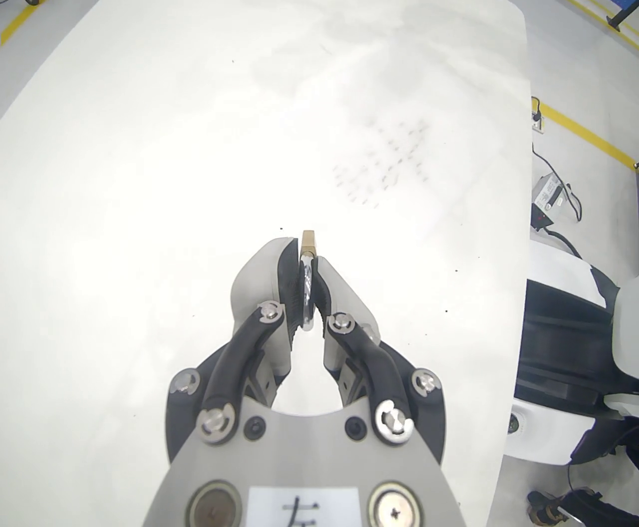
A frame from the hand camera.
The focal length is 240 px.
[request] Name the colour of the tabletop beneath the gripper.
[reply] The tabletop is white.
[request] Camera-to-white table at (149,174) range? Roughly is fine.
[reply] around 0.22m
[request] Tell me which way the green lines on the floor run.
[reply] The lines on the floor are yellow, not green, and they run diagonally.
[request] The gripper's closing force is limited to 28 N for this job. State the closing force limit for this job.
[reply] The closing force limit is 28 N.
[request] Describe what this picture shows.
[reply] A grey and black two-fingered gripper holds a small metallic object with a tan or brass-coloured end above a pale tabletop, with floor markings, cables and other equipment off to the side.
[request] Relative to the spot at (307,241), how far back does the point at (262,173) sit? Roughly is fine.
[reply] around 0.10m
